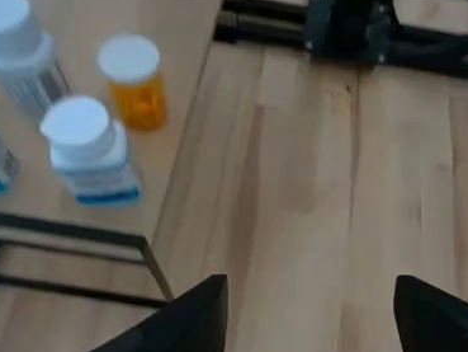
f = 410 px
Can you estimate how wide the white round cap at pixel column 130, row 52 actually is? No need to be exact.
Around 4 cm.

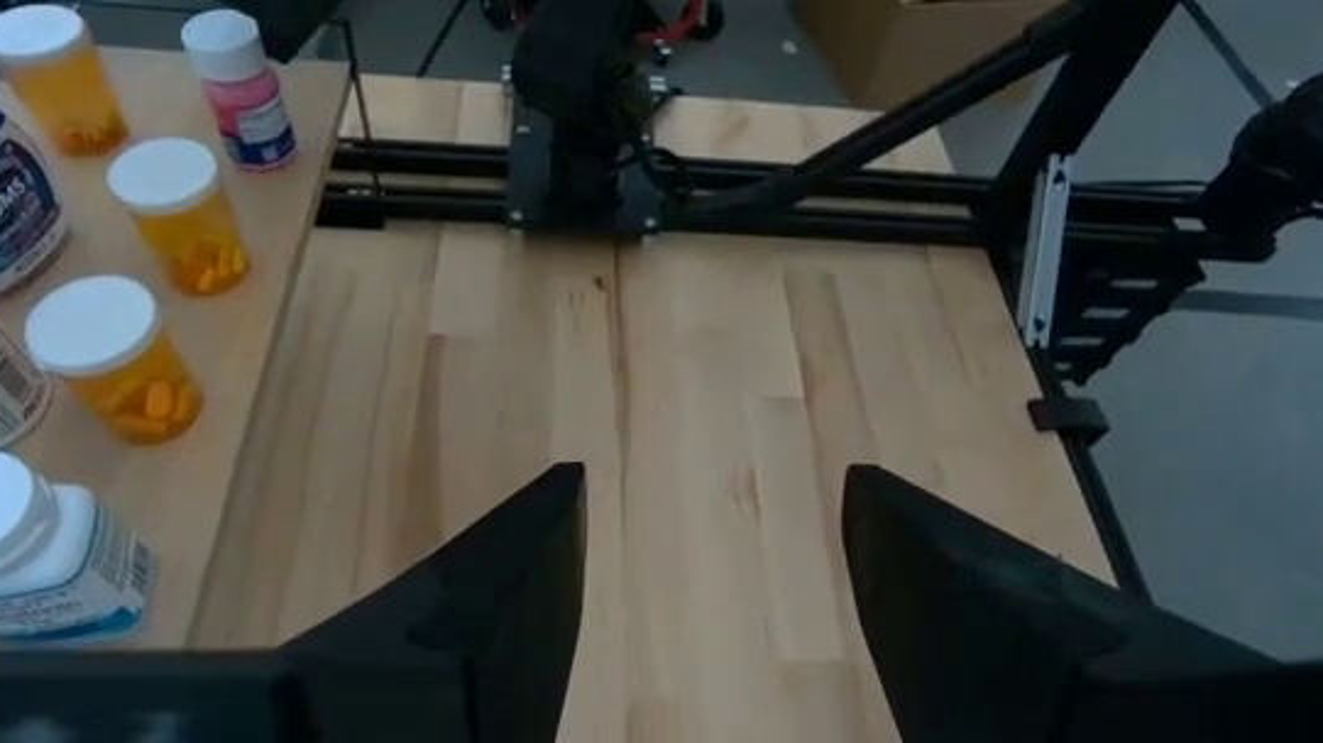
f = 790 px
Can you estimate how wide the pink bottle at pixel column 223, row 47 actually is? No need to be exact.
Around 4 cm.

